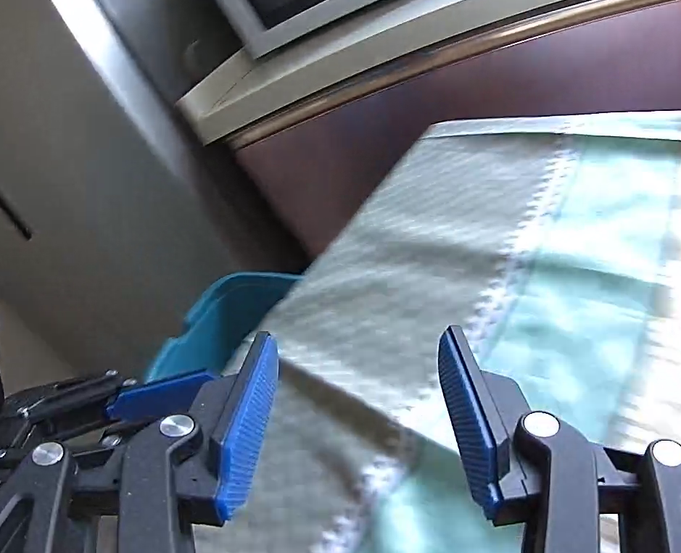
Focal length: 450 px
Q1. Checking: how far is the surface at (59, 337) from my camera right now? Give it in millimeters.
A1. 1102 millimeters.

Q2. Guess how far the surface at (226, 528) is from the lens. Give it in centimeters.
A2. 21.9 centimeters.

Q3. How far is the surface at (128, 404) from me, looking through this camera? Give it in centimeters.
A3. 19.4 centimeters.

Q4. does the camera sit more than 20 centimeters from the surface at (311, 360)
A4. Yep.

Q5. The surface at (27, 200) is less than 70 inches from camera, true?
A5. Yep.

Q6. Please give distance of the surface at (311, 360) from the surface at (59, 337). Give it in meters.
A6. 1.151 meters.

